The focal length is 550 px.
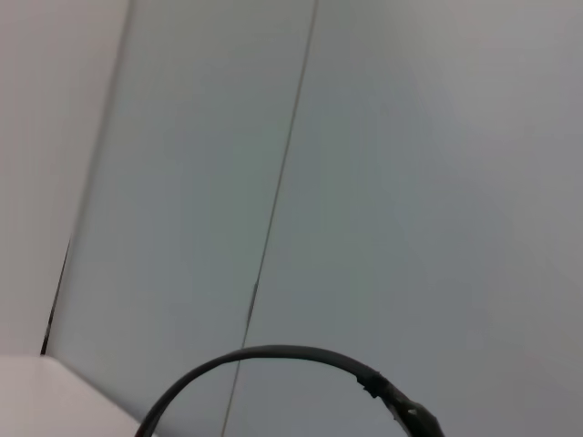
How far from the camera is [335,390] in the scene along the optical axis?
0.493m

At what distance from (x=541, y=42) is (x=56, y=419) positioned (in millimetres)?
600

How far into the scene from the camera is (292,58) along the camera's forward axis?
23.21 inches

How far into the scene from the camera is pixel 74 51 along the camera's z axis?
78.4cm

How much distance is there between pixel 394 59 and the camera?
0.498m

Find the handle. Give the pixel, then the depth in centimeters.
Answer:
(273, 356), 55.1 centimeters

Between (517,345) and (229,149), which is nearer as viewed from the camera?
(517,345)

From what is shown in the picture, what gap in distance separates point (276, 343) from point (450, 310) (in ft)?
0.640

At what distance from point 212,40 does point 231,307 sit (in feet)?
1.082

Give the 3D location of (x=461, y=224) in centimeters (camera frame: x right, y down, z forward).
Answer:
(12.7, 0.4, 42.9)

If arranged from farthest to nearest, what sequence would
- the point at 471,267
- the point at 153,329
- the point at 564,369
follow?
the point at 153,329 → the point at 471,267 → the point at 564,369

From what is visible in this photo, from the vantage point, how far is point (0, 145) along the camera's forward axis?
2.418 feet

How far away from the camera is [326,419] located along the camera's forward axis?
1.623 feet

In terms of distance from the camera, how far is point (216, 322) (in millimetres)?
614

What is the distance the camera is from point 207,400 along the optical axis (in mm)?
605

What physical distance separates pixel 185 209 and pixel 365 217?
0.885 feet

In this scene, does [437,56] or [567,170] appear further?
[437,56]

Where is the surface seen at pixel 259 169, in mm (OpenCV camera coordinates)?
(-42, -55, 601)
